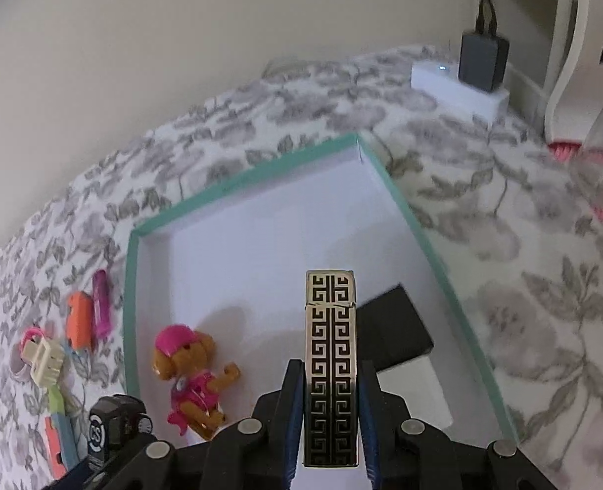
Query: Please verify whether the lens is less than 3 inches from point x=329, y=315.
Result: no
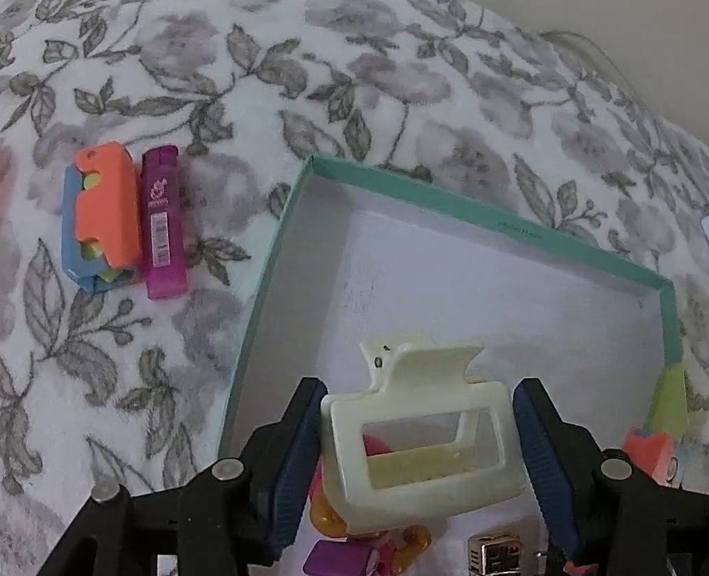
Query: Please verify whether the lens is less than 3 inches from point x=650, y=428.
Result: no
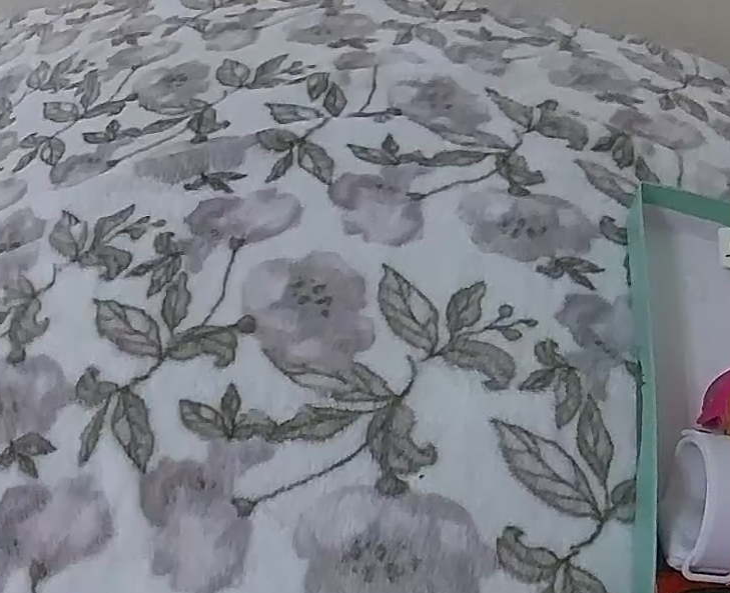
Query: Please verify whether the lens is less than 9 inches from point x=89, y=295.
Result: no
